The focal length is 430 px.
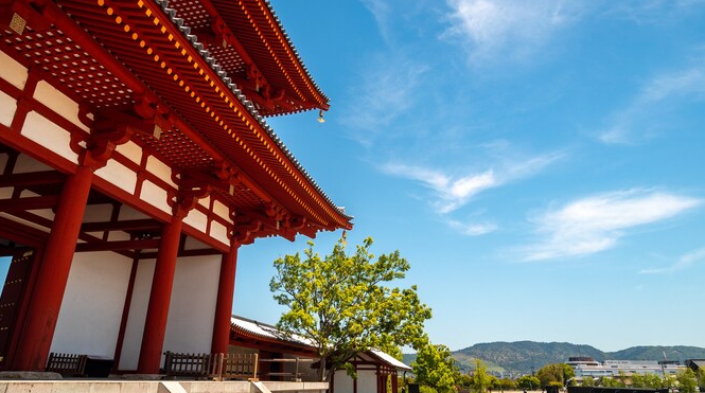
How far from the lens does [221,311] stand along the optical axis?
37.2ft

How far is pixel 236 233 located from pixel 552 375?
82304mm

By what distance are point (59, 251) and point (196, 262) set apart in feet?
17.7

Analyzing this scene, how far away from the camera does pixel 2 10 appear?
4.93 meters

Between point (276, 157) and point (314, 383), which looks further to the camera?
point (314, 383)

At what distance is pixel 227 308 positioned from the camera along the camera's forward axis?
11.4 m

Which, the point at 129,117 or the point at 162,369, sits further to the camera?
the point at 162,369

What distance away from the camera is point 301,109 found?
1469cm

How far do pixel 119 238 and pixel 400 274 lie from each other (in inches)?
651

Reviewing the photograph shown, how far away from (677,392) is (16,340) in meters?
79.6

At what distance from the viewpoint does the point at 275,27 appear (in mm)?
11268

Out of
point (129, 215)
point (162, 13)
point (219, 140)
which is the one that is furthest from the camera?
point (129, 215)

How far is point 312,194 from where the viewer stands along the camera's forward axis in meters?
11.1

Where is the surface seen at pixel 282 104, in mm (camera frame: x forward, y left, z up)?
(14012, 2335, 3032)

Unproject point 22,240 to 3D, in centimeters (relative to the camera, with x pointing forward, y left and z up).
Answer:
(1029, 805, -107)

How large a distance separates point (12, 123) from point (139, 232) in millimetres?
6361

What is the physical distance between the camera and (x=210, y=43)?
36.4 ft

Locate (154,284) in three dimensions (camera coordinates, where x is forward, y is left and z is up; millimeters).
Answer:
(9385, 4362, -1905)

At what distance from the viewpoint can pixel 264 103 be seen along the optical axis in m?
13.6

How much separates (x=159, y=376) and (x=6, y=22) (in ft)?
23.3

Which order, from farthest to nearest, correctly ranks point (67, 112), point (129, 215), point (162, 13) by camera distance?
point (129, 215) > point (67, 112) > point (162, 13)

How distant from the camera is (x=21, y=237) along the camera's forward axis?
33.6 ft
